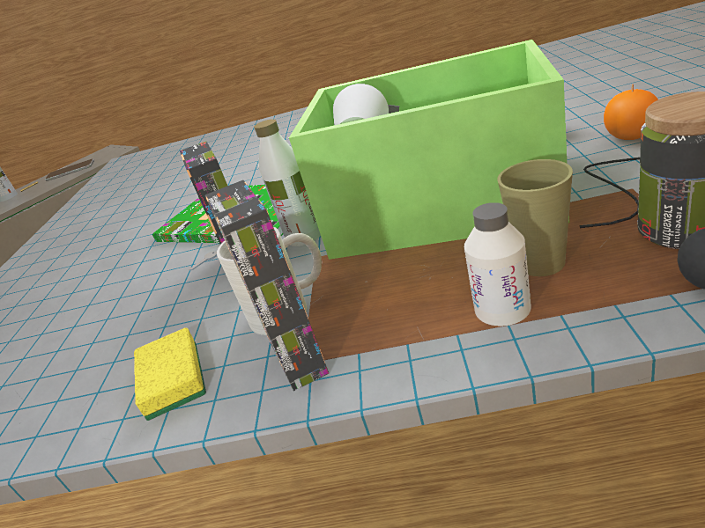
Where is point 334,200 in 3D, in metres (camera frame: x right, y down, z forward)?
(-0.022, -0.078, 0.644)

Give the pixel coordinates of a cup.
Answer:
[539, 210]

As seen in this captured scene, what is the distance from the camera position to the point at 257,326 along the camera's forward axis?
0.587 meters

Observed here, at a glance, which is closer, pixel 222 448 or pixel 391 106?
pixel 222 448

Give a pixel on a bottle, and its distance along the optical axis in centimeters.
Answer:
[497,267], 47.0 centimeters

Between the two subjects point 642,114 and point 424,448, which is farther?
point 424,448

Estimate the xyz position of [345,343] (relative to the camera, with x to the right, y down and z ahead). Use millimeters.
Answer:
(-7, 82, 543)

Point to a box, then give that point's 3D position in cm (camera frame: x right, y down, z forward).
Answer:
(268, 281), at (-7.1, 1.4, 44.4)

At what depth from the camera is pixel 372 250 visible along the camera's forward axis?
0.678 metres

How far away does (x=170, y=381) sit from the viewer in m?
0.521

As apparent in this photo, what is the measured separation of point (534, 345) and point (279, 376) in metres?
0.246

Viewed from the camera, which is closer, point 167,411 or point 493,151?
point 167,411

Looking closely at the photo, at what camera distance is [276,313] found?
46.0cm

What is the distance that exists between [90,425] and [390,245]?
39.2 centimetres

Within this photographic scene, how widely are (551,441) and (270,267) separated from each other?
100.8cm

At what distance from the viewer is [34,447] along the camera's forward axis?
20.89 inches

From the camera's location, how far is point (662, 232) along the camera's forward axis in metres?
0.530

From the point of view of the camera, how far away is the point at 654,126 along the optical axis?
49.0 cm

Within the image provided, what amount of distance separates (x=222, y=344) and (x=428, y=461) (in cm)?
81.2

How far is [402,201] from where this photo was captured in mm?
635
